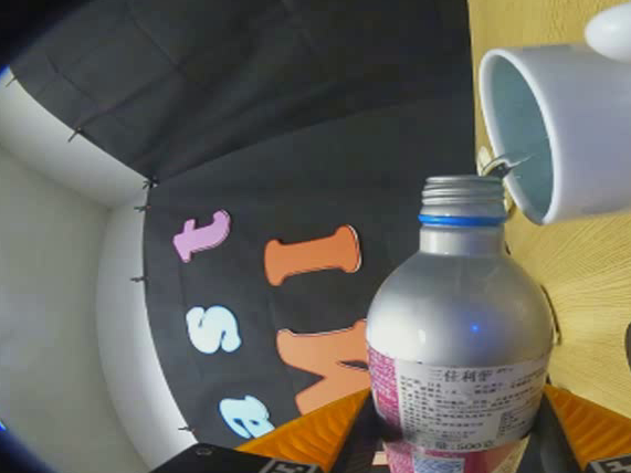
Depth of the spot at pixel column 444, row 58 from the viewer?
Estimated at 29.3 in.
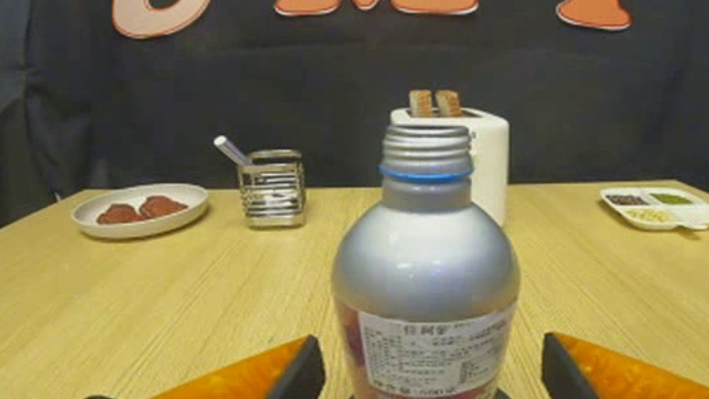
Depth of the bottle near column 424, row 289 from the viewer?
Estimated at 5.4 in.
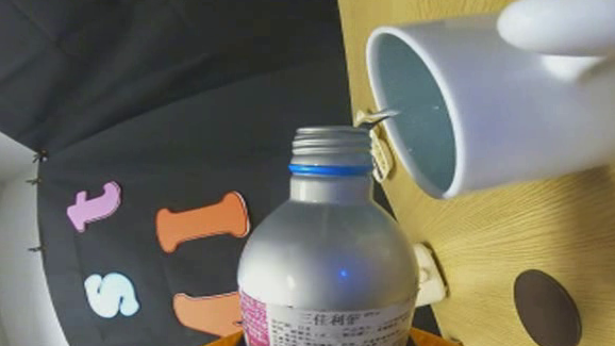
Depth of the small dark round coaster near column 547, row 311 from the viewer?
Estimated at 7.9 in.
